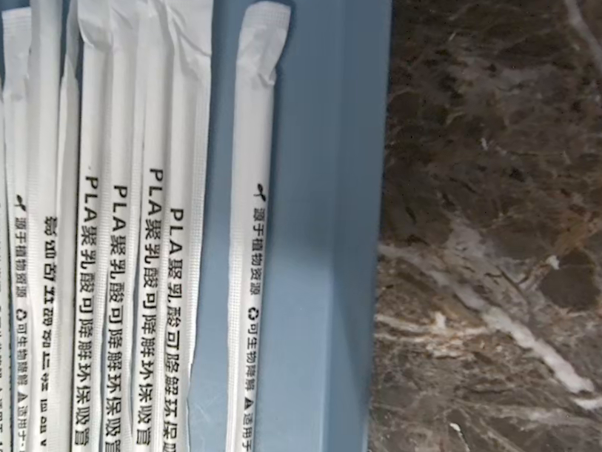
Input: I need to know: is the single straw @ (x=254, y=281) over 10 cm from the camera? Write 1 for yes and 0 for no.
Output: 1
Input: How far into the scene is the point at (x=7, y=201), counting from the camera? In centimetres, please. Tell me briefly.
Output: The estimated depth of the point at (x=7, y=201) from the camera is 16.4 cm.
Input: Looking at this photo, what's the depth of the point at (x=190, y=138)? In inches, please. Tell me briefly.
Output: From the viewpoint of this photo, the point at (x=190, y=138) is 6.4 in away.
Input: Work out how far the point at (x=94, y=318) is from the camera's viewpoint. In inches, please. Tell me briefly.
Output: In camera coordinates, the point at (x=94, y=318) has a depth of 6.4 in.
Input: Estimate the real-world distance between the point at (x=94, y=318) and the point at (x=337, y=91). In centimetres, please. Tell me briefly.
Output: The distance from the point at (x=94, y=318) to the point at (x=337, y=91) is 10.8 cm.
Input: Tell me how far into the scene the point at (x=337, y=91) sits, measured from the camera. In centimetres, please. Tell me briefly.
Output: The estimated depth of the point at (x=337, y=91) from the camera is 16.7 cm.
